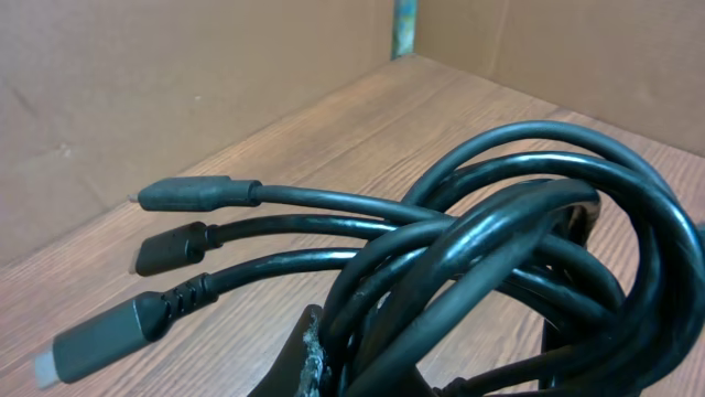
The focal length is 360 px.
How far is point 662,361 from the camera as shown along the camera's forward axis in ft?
0.26

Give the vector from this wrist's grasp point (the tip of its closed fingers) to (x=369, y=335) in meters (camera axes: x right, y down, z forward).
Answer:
(0.004, -0.005, -0.021)

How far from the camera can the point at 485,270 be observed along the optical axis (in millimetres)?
67

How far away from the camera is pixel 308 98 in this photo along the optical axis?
0.74 m

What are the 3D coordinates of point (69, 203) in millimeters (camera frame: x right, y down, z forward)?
(-409, 6, 511)

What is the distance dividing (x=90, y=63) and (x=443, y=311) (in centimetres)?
55.8

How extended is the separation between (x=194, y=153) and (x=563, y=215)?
62.8cm

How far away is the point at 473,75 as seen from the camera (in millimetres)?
802

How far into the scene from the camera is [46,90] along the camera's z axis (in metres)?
0.43

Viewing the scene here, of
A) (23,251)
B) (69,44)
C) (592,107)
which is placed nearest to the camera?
(69,44)

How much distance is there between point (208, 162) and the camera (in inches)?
24.61

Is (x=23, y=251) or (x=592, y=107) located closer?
(x=23, y=251)

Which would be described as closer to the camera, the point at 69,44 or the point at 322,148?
the point at 69,44

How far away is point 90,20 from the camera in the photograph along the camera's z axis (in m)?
0.43

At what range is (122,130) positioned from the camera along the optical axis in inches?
20.30

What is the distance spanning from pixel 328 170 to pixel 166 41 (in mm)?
299

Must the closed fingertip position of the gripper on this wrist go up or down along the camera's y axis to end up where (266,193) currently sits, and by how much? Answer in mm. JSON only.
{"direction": "up", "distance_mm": 35}

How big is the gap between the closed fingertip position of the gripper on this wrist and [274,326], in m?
0.35

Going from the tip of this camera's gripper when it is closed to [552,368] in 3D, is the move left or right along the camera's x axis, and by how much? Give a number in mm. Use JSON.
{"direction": "right", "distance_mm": 50}

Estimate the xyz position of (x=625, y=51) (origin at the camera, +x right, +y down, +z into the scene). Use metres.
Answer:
(0.447, -0.243, 0.583)

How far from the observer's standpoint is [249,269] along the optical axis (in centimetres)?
9.4

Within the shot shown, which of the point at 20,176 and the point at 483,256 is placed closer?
the point at 483,256

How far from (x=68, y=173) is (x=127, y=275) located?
0.17m

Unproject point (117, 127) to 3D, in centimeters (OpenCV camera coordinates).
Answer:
(-33.9, -10.3, 50.9)

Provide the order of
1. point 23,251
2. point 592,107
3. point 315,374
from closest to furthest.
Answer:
point 315,374
point 23,251
point 592,107

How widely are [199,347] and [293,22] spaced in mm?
534

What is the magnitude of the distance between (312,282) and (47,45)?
42.0 centimetres
